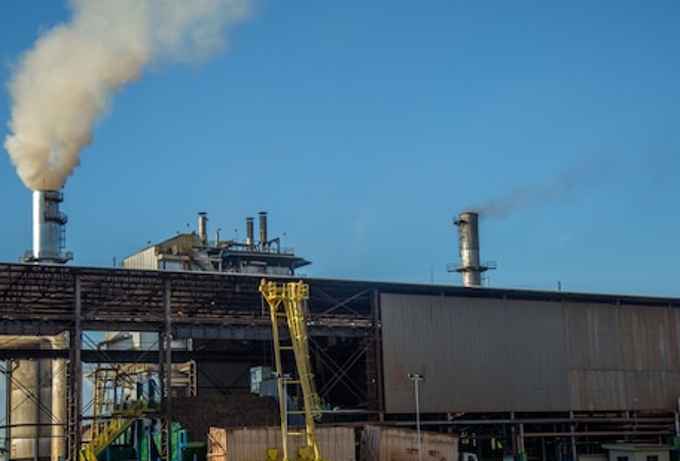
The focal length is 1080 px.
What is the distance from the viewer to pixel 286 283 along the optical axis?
210ft

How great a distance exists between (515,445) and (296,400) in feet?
49.4

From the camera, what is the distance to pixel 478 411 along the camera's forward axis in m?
69.3

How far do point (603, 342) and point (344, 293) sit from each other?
19.6 meters

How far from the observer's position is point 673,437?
72.4 meters

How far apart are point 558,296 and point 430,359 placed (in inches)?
469

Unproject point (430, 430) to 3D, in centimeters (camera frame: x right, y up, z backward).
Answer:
(604, -1333, -7145)

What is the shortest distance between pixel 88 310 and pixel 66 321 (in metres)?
4.55

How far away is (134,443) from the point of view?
2790 inches

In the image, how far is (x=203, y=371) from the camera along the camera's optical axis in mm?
78618

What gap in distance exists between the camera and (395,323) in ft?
223

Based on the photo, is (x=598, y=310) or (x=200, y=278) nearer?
(x=200, y=278)

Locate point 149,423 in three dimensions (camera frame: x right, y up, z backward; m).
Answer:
(-11.89, -12.05, -67.87)

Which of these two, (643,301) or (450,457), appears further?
(643,301)

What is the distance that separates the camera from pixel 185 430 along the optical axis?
2529 inches

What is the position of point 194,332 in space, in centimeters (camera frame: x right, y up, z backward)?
(-885, -620, -6590)

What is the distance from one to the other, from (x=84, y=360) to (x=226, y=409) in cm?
1242

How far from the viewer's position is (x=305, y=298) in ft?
196

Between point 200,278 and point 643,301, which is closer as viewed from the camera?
point 200,278

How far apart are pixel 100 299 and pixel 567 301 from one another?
104 ft

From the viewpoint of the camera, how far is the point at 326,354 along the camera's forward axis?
72.0 metres
